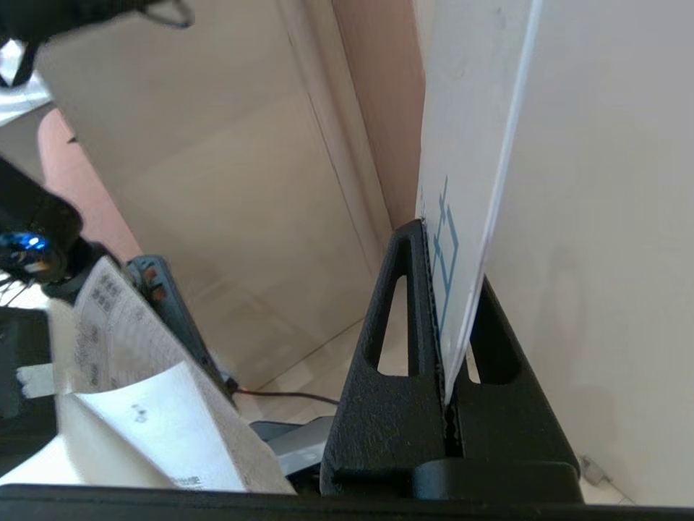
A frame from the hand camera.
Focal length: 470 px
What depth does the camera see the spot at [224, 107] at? Approximately 772 mm.
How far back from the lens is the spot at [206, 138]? Its depth is about 781 mm.
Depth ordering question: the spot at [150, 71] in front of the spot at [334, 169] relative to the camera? yes
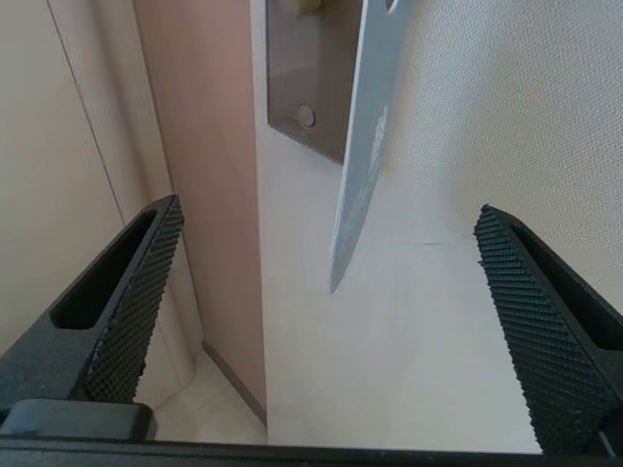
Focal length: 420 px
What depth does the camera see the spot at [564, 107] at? Approximately 180 mm.
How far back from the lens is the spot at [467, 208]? Its depth is about 238 mm.
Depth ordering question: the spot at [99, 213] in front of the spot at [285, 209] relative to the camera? no
